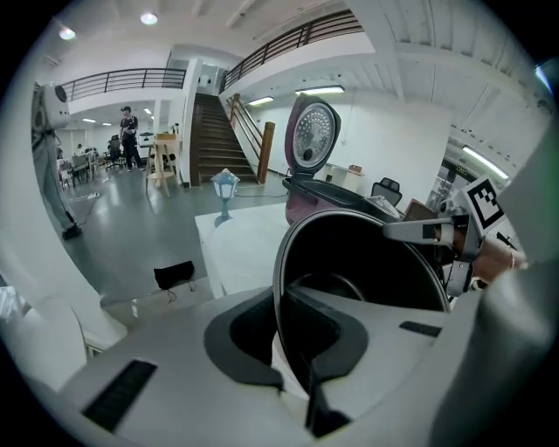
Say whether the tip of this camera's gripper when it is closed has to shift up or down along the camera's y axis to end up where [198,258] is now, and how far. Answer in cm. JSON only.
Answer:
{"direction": "down", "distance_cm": 22.0}

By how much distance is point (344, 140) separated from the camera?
7.922 feet

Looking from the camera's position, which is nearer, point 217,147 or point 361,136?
point 361,136

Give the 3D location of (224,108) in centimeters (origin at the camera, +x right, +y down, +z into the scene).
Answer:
(-185.4, -383.1, 341.0)

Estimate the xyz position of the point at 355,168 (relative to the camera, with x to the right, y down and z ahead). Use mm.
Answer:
(1429, -1042, 2215)

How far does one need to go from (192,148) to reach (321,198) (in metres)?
2.23

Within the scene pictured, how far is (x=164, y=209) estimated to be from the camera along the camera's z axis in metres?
1.26

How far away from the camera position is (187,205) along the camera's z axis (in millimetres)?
1457

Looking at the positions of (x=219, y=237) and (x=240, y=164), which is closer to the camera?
(x=219, y=237)

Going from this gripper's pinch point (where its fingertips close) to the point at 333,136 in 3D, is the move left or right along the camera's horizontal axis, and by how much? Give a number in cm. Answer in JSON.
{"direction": "right", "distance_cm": 21.1}

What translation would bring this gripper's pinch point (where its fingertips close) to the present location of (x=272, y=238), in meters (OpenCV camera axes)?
(-0.035, 0.001, 0.322)

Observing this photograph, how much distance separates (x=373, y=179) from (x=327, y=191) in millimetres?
2461

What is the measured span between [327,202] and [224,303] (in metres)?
0.30

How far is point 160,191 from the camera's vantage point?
1565mm

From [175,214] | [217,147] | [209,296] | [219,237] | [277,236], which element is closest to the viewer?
[219,237]

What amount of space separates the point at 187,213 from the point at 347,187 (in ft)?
8.58

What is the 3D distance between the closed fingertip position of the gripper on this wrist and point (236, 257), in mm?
258

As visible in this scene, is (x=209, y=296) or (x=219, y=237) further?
(x=209, y=296)

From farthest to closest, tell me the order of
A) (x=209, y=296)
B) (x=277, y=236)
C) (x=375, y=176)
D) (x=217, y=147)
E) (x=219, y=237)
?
(x=217, y=147)
(x=375, y=176)
(x=209, y=296)
(x=277, y=236)
(x=219, y=237)

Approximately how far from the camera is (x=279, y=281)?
0.10 m

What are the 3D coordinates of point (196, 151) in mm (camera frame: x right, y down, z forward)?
(-1308, -1109, 1702)

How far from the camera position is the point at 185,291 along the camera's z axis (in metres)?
0.65

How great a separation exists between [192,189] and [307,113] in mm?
2159

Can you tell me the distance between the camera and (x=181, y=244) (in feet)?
3.09

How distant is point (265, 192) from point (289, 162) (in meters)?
2.09

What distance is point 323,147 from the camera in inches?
19.20

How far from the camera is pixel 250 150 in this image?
297.9cm
